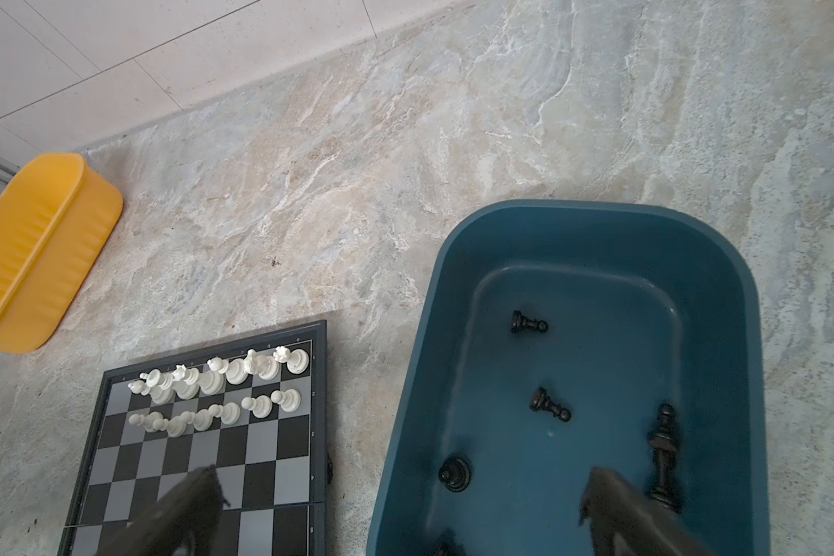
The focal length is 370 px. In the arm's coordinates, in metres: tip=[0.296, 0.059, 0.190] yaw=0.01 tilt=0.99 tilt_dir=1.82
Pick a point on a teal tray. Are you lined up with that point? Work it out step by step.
Teal tray: pixel (741, 288)
Going straight down, the gripper lands at: (489, 487)
Offset right in the picture ≈ 0.142 m
Offset up in the picture ≈ 0.081 m
Picture right, in the arm's axes = (cos(yaw), sin(yaw)) = (cos(0.01), sin(0.01)) = (1.000, 0.010)
Picture up, in the arm's axes = (-sin(yaw), cos(yaw)) = (-0.010, 1.000)
Move = offset right * picture right + offset up * picture up = 0.142 * (1.000, 0.010) + 0.081 * (-0.010, 1.000) = (0.141, 0.082) m
Goal = tip + move = (0.296, 0.059) + (0.141, 0.082) = (0.437, 0.141) m
Distance to move = sqrt(0.141^2 + 0.082^2) = 0.163 m
Lined up (within 0.02 m)? 0.163 >= 0.02, so no
